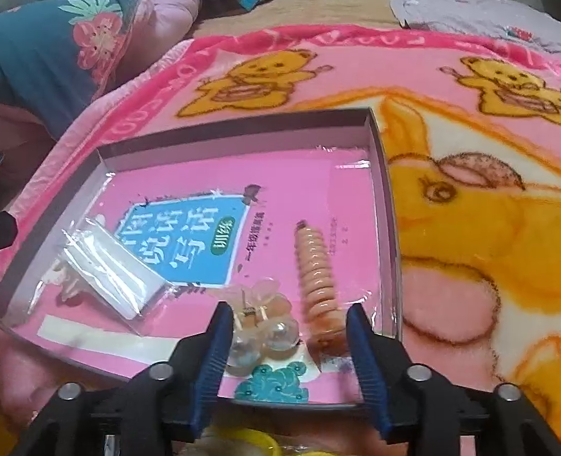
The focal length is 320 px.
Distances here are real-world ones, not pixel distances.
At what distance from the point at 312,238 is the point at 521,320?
140 mm

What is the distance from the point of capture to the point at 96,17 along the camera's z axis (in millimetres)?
400

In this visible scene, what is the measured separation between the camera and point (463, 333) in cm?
14.8

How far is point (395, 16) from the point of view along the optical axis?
2.065ft

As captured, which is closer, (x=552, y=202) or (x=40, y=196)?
(x=552, y=202)

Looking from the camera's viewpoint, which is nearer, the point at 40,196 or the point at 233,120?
the point at 233,120

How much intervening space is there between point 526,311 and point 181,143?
0.323 m

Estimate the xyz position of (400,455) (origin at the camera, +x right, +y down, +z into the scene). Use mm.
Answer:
(57, 108, 114)

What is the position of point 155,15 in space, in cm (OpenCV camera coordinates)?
(-29.8, -50.1, 57.8)

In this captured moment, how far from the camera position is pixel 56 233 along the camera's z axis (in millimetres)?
261

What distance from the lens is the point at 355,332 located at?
4.08 inches

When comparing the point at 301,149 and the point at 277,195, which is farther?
the point at 301,149

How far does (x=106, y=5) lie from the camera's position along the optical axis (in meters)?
0.419

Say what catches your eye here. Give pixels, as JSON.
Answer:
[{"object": "folded floral quilt", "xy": [35, 45]}, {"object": "peach spiral hair tie", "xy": [318, 276]}]

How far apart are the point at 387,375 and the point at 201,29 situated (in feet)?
3.685

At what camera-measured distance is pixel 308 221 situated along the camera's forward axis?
0.722 feet

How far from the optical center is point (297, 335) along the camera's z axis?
154 millimetres

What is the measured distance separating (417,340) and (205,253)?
0.487 feet
